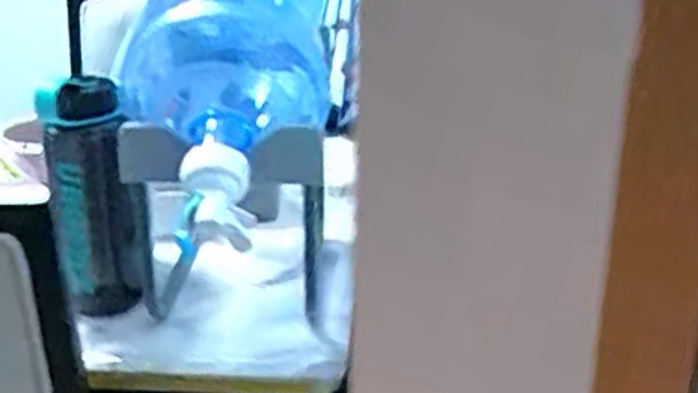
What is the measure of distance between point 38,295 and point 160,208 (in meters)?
0.179

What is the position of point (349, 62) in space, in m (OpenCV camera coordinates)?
(0.000, -0.231, 1.530)

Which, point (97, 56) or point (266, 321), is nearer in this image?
point (266, 321)

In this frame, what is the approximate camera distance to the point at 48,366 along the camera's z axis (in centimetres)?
75.8

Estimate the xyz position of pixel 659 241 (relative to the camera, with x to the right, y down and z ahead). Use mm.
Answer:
(170, 25, 487)

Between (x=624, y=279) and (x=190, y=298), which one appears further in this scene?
(x=190, y=298)

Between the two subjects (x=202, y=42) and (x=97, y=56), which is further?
(x=97, y=56)

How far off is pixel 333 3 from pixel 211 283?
0.606 m

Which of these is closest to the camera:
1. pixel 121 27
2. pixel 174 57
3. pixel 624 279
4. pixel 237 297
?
pixel 624 279

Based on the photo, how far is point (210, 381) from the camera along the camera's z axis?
2.921ft

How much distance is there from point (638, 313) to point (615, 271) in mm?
45

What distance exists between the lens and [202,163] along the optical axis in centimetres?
79.5

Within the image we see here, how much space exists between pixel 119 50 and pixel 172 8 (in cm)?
66.0

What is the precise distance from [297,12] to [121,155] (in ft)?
0.749

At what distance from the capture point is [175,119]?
964 millimetres

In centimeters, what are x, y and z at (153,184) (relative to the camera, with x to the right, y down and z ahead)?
(-18.6, -1.1, 83.9)

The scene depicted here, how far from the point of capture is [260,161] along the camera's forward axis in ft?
2.904

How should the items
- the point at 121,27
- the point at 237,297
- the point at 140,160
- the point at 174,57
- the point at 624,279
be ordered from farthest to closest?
the point at 121,27 > the point at 237,297 > the point at 174,57 > the point at 140,160 > the point at 624,279

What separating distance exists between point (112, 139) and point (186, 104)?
0.371ft

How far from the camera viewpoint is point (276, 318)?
0.983 meters

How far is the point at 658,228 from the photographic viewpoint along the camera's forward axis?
47.4cm

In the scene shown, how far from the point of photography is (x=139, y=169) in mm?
839

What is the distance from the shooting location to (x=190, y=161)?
79.9 centimetres
